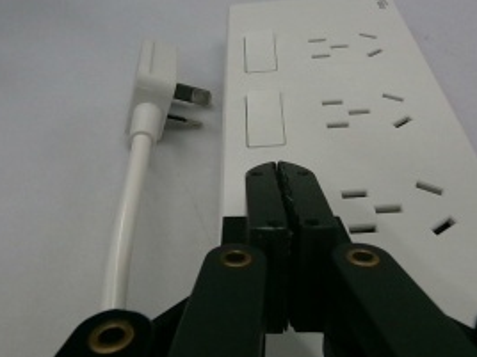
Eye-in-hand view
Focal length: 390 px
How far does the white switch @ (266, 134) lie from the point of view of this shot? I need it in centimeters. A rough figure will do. 14 cm
